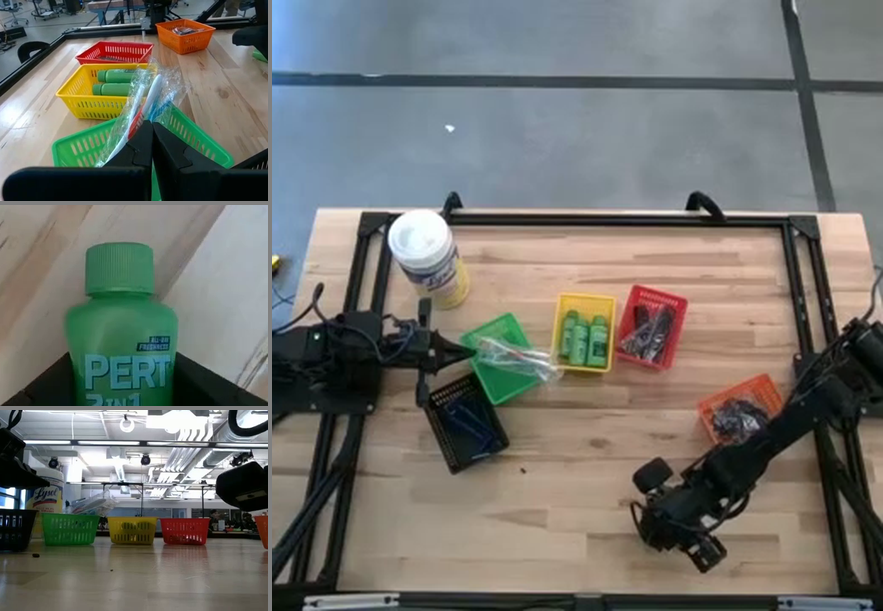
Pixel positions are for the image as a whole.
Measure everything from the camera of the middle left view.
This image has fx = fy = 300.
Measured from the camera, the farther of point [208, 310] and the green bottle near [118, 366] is point [208, 310].
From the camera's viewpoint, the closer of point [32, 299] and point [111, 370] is point [111, 370].
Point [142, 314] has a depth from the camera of 8.3 centimeters.
